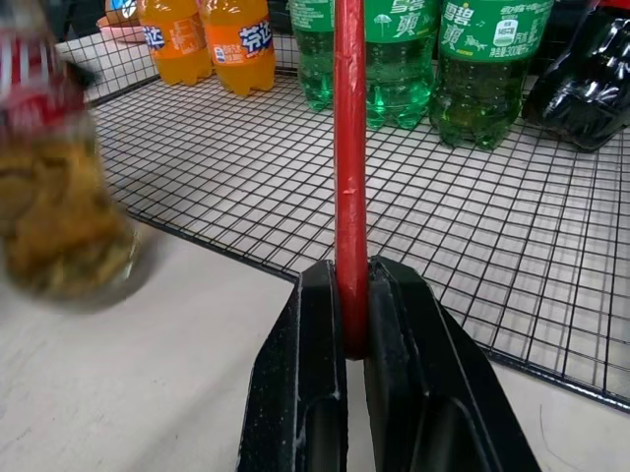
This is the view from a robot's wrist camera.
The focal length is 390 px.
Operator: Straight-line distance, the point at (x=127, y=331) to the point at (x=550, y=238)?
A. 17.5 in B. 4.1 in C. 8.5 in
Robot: C
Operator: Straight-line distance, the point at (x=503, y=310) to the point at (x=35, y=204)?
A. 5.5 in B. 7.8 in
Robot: B
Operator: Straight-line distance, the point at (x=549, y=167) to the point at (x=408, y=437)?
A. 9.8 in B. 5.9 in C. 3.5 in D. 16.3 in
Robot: A
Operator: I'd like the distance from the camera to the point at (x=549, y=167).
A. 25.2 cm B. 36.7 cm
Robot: A
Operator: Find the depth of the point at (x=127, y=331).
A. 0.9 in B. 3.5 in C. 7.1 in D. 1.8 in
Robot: C
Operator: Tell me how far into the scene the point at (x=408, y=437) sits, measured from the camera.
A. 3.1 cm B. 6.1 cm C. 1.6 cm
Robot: B
